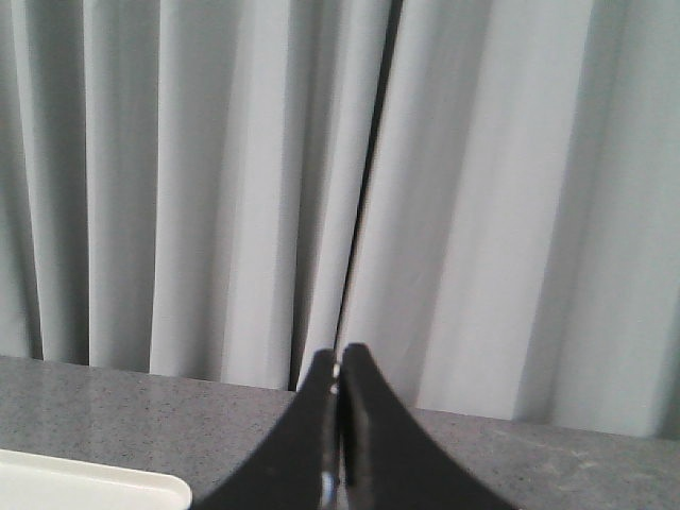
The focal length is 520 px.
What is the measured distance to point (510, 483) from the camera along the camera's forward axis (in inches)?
21.27

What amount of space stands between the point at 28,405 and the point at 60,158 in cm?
29.9

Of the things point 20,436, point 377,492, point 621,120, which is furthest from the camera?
point 621,120

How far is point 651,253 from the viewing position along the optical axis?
62.7 centimetres

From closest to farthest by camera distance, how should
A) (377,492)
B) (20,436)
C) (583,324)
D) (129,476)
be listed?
(377,492)
(129,476)
(20,436)
(583,324)

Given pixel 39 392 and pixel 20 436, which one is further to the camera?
pixel 39 392

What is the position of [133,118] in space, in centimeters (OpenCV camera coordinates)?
(-25.4, -15.5, 65.8)

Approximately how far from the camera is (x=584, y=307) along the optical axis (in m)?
0.674

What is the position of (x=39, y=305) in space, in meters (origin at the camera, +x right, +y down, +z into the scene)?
(-0.390, 0.082, 0.694)

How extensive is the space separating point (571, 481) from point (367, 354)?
0.551 m

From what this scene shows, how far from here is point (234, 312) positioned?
687 mm

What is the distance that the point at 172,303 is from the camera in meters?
0.676

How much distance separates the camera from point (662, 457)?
0.614m

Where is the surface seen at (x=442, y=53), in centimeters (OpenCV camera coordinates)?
(12.2, -21.7, 60.4)

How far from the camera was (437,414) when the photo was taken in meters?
0.660

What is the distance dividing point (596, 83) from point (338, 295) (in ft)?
1.268

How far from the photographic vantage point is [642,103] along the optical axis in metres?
0.607

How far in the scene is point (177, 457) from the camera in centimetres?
53.2

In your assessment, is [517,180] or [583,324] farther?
[583,324]

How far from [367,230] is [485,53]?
24.6cm

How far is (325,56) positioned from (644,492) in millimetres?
588

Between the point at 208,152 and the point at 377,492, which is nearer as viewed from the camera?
the point at 377,492

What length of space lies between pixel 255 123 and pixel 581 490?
20.84 inches
